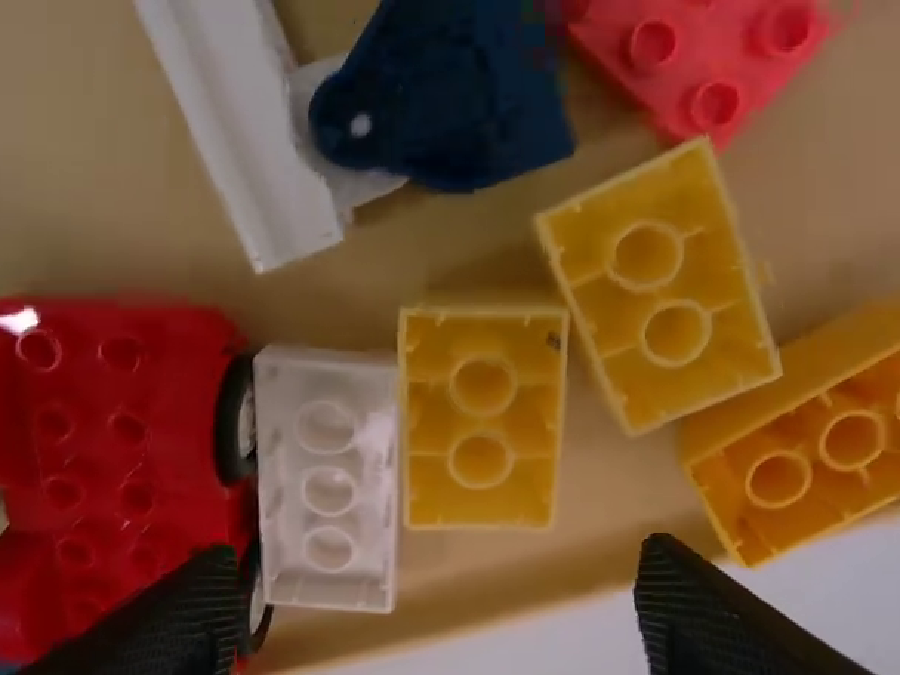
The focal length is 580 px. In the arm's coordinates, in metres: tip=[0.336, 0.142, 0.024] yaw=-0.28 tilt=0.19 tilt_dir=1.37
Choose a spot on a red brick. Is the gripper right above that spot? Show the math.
Red brick: pixel (693, 61)
Going straight down, the gripper lands at: (443, 489)
Error right in the image ≈ 0.046 m
Error up in the image ≈ 0.083 m
Image right, in the arm's axes = (cos(yaw), sin(yaw)) = (cos(-0.28), sin(-0.28)) = (0.961, -0.276)
Image up, in the arm's axes = (-sin(yaw), cos(yaw)) = (0.276, 0.961)
Move = error right * image right + error up * image up = 0.046 * (0.961, -0.276) + 0.083 * (0.276, 0.961) = (0.067, 0.067) m
New position = tip + move = (0.336, 0.142) + (0.067, 0.067) = (0.403, 0.209) m
Distance to move = sqrt(0.067^2 + 0.067^2) = 0.095 m
Lined up (within 0.02 m)? 0.095 >= 0.02, so no
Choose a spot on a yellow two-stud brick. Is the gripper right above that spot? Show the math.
Yellow two-stud brick: pixel (481, 419)
Going straight down, the gripper lands at: (443, 489)
Error right in the image ≈ 0.008 m
Error up in the image ≈ 0.016 m
Image right, in the arm's axes = (cos(yaw), sin(yaw)) = (cos(-0.28), sin(-0.28)) = (0.961, -0.276)
Image up, in the arm's axes = (-sin(yaw), cos(yaw)) = (0.276, 0.961)
Move = error right * image right + error up * image up = 0.008 * (0.961, -0.276) + 0.016 * (0.276, 0.961) = (0.012, 0.013) m
New position = tip + move = (0.336, 0.142) + (0.012, 0.013) = (0.348, 0.155) m
Distance to move = sqrt(0.012^2 + 0.013^2) = 0.018 m
Lined up (within 0.02 m)? 0.018 < 0.02, so yes
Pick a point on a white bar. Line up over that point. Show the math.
White bar: pixel (242, 125)
Going straight down, the gripper lands at: (443, 489)
Error right in the image ≈ -0.028 m
Error up in the image ≈ 0.070 m
Image right, in the arm's axes = (cos(yaw), sin(yaw)) = (cos(-0.28), sin(-0.28)) = (0.961, -0.276)
Image up, in the arm's axes = (-sin(yaw), cos(yaw)) = (0.276, 0.961)
Move = error right * image right + error up * image up = -0.028 * (0.961, -0.276) + 0.070 * (0.276, 0.961) = (-0.008, 0.075) m
New position = tip + move = (0.336, 0.142) + (-0.008, 0.075) = (0.328, 0.217) m
Distance to move = sqrt((-0.008)^2 + 0.075^2) = 0.075 m
Lined up already (within 0.02 m)? 0.075 >= 0.02, so no
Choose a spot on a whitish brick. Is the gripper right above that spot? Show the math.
Whitish brick: pixel (326, 483)
Going straight down, the gripper lands at: (443, 489)
Error right in the image ≈ -0.027 m
Error up in the image ≈ -0.004 m
Image right, in the arm's axes = (cos(yaw), sin(yaw)) = (cos(-0.28), sin(-0.28)) = (0.961, -0.276)
Image up, in the arm's axes = (-sin(yaw), cos(yaw)) = (0.276, 0.961)
Move = error right * image right + error up * image up = -0.027 * (0.961, -0.276) + (-0.004) * (0.276, 0.961) = (-0.027, 0.004) m
New position = tip + move = (0.336, 0.142) + (-0.027, 0.004) = (0.309, 0.146) m
Distance to move = sqrt((-0.027)^2 + 0.004^2) = 0.027 m
Lined up (within 0.02 m)? 0.027 >= 0.02, so no
